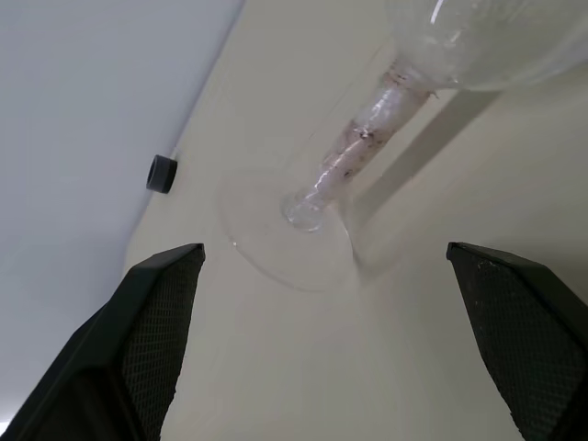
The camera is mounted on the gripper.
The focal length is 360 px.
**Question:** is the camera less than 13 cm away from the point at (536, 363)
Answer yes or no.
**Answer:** yes

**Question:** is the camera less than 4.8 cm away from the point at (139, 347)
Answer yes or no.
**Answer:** no

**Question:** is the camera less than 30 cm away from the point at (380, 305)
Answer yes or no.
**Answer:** yes

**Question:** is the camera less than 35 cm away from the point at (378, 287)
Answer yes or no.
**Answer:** yes

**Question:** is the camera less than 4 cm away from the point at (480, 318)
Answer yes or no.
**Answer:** no

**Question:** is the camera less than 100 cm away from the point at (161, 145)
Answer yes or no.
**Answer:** yes

